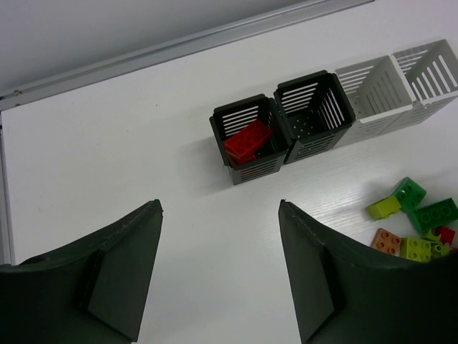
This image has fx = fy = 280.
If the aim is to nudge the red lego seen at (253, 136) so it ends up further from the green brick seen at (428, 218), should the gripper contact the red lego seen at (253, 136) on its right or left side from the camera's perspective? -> right
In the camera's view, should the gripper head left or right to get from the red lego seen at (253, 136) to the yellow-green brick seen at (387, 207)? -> right
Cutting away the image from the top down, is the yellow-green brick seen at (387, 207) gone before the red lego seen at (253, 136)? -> no
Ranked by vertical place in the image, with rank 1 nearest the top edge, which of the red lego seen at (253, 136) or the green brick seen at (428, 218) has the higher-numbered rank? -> the green brick
